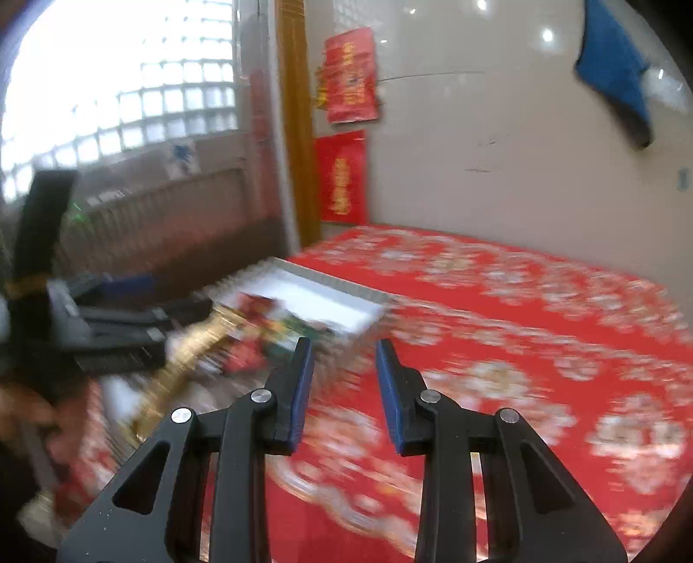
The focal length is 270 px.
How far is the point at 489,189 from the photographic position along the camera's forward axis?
0.493 metres

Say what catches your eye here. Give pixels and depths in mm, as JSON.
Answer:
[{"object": "tray", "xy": [320, 298], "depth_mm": 366}, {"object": "red tablecloth", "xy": [519, 346], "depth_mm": 244}]

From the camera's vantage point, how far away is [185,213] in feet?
1.683

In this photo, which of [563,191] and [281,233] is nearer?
[563,191]

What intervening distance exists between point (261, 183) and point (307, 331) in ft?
1.803

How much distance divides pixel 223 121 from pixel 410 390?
0.692 m

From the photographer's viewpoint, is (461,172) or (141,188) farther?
(461,172)

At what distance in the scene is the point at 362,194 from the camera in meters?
0.667

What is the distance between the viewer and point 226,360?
213mm

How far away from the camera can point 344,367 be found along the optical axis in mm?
250

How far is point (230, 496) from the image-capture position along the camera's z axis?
4.0 cm

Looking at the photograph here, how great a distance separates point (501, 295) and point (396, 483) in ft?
0.979

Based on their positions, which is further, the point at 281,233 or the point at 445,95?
the point at 281,233

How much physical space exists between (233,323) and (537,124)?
632 millimetres

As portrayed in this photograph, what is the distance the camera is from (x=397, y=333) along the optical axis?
0.294 meters

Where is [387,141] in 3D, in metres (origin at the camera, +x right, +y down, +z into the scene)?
(0.109, -0.347, 0.586)

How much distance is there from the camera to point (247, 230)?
0.666m

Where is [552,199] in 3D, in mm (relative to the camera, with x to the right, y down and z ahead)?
(438, -175, 410)
